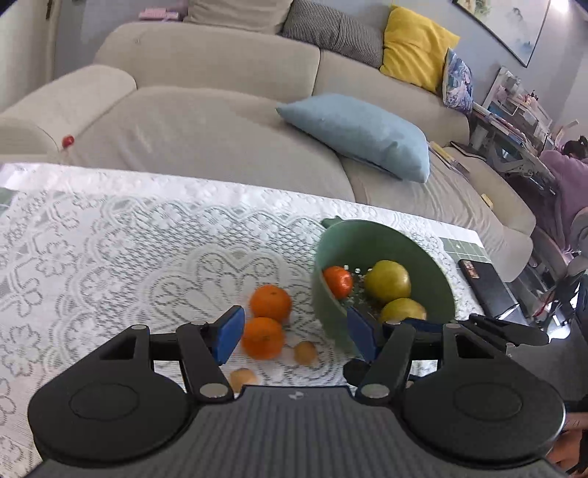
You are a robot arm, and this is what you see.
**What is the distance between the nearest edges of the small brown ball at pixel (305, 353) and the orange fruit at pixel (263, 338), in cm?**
1.7 centimeters

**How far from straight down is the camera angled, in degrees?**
50 degrees

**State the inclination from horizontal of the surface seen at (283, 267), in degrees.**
0 degrees

